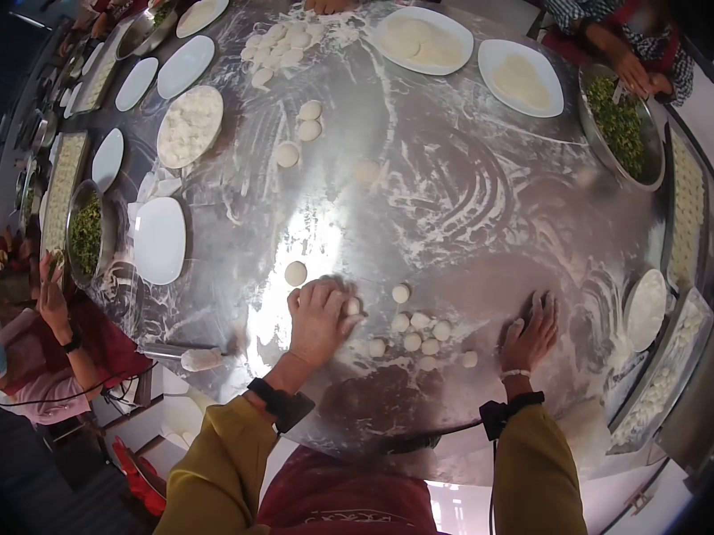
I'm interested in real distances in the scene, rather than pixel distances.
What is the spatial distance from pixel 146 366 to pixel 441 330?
1.039 m

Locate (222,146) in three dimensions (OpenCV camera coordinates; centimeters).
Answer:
(-25.9, -23.2, 44.4)

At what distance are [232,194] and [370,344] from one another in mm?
357

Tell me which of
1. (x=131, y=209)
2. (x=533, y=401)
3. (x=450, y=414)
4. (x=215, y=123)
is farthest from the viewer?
(x=131, y=209)

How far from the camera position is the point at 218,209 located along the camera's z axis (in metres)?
0.455

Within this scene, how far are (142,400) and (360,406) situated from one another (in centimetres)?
102.8

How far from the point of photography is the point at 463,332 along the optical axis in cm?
42.1

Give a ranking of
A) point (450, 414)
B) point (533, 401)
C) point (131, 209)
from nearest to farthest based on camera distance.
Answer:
point (533, 401)
point (450, 414)
point (131, 209)

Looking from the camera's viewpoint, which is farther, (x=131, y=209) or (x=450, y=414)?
(x=131, y=209)

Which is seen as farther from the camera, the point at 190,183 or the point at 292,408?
the point at 190,183

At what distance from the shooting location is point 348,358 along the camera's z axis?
0.447 metres

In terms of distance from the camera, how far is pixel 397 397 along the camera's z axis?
1.455 feet

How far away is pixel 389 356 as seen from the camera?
1.433 ft

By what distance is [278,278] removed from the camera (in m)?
0.449

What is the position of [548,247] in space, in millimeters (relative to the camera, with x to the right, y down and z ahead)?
(334, -31, 393)

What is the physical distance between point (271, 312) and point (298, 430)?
0.260 m

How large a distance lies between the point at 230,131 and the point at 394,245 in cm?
37.7

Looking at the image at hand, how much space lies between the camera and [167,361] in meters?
0.500

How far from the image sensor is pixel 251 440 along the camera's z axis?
0.887ft

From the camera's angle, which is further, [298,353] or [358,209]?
[358,209]

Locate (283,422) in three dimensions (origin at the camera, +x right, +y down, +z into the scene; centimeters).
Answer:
(-10.8, 23.4, 35.3)

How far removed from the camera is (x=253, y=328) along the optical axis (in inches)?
18.19

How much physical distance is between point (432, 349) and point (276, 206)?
1.144 feet
